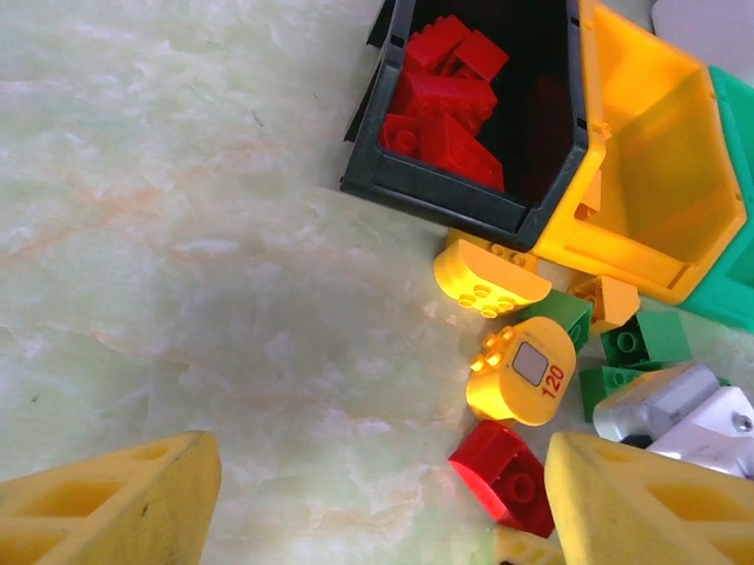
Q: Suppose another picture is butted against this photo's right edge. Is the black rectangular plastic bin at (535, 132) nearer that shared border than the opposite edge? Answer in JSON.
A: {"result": "yes"}
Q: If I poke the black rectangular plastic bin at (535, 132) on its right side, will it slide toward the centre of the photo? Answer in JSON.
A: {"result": "yes"}
